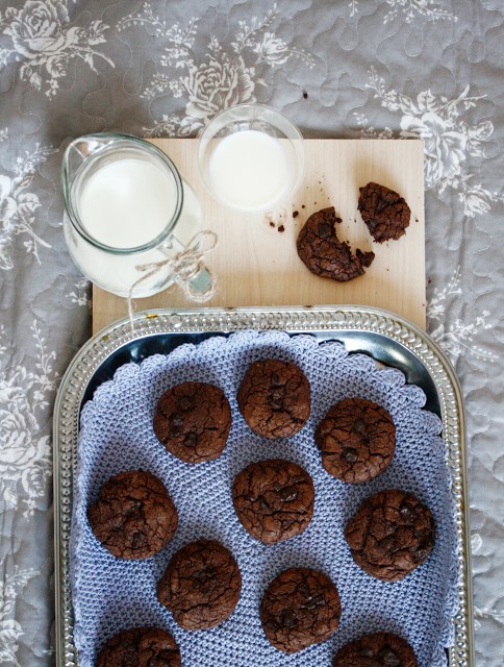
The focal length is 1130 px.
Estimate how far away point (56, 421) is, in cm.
87.1
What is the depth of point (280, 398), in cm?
85.8
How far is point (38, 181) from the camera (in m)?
0.919
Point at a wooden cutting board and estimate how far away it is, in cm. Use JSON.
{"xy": [274, 248], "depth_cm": 90.1}
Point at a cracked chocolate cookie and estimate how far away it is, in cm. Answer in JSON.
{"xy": [200, 585], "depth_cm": 84.6}
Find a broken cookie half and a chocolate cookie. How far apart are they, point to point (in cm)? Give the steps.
Broken cookie half: pixel (329, 249), depth ≈ 88.4 cm
Chocolate cookie: pixel (391, 535), depth ≈ 85.4 cm
Offset in the image plane ≈ 22.1 cm
Depth offset = 88.4 − 85.4 = 3.0 cm
Straight-line distance = √(offset in the image plane² + depth offset²) = √(22.1² + 3.0²) = 22.3 cm
